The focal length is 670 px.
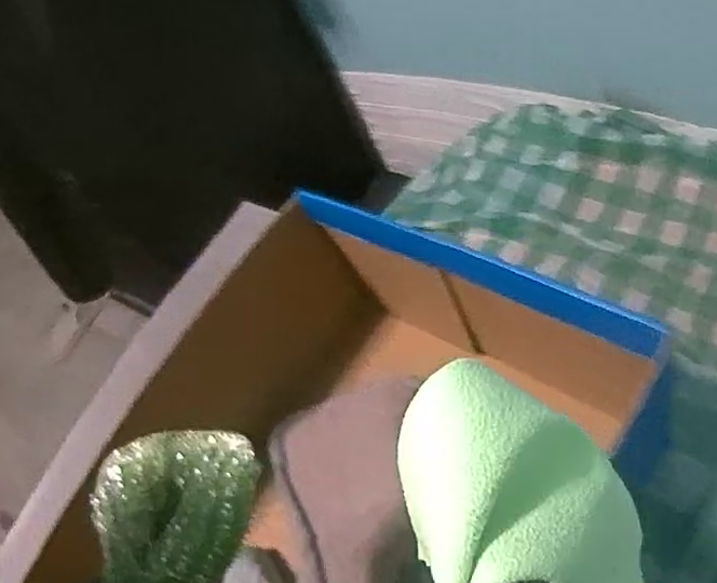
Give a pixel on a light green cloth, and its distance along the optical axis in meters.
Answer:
[536,495], 0.106 meters

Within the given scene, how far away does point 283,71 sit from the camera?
1076 mm

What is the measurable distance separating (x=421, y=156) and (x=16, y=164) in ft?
2.38

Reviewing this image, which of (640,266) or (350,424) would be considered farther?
(640,266)

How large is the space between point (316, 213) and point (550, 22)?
0.61m

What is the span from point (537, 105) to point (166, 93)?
1.760 ft

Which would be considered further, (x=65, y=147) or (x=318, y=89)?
(x=318, y=89)

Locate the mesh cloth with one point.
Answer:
(168, 516)

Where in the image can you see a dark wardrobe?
[104,19]

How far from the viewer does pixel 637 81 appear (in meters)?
0.81

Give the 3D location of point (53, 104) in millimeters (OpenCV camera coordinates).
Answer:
(-400, -256, 786)

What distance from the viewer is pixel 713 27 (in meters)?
0.67

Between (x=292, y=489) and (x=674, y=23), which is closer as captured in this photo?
(x=292, y=489)

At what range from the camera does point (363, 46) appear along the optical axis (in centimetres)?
108.4

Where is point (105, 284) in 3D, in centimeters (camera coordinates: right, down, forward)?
(-47.0, -2.7, 118.0)

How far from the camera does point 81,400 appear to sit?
5.292ft

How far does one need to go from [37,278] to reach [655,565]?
215.3 centimetres

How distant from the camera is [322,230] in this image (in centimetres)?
39.9

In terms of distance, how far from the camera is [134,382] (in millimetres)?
507

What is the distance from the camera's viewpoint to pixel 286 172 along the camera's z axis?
3.786 feet
